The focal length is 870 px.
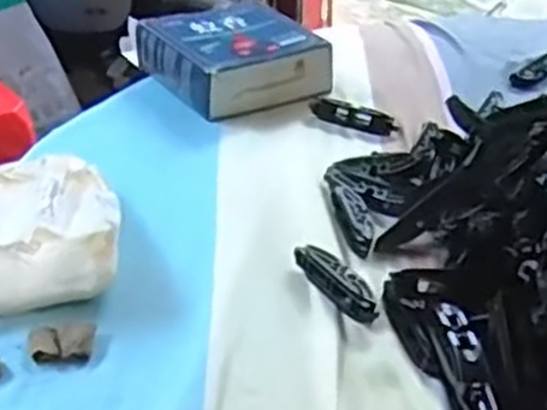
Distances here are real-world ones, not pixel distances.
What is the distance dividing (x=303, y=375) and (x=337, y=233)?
0.480 ft

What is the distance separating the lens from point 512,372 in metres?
0.485

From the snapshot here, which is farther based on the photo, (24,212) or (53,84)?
(53,84)

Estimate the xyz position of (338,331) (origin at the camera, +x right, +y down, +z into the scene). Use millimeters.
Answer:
(41, 79, 551)

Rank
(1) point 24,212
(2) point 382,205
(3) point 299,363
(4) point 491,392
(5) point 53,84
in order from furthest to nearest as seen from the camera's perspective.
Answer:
(5) point 53,84
(2) point 382,205
(1) point 24,212
(3) point 299,363
(4) point 491,392

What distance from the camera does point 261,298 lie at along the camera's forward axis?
1.861ft

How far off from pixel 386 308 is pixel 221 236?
139mm

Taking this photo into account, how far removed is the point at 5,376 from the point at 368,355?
0.212 m

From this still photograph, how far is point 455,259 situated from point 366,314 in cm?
7.7

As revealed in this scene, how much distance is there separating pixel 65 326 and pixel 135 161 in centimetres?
22.0

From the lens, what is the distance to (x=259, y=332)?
0.541 metres

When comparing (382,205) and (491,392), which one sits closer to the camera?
(491,392)

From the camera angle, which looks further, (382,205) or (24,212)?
(382,205)

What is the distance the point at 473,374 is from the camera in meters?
0.477

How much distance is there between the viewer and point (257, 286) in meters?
0.578

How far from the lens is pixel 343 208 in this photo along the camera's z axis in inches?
25.80

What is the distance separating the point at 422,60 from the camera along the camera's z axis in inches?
36.75

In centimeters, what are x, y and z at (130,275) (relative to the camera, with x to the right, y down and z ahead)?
(-9.5, 4.7, 58.9)

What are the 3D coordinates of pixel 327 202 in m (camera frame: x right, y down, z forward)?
(0.041, -0.002, 0.667)

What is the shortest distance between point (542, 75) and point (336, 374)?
541 millimetres

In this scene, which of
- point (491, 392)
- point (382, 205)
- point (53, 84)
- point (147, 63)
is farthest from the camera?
point (53, 84)

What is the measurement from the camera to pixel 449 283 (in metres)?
0.560

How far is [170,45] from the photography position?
0.819 meters
